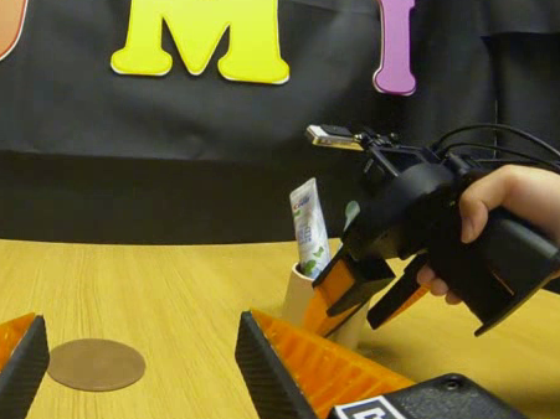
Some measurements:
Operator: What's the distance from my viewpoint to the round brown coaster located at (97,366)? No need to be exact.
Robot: 30 cm.
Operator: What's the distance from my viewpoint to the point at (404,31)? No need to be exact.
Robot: 82 cm.
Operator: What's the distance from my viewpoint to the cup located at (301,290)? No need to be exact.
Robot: 38 cm.
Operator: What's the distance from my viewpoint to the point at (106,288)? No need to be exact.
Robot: 47 cm.
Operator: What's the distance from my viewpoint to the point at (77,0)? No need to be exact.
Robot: 53 cm.
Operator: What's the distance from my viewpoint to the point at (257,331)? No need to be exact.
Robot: 15 cm.
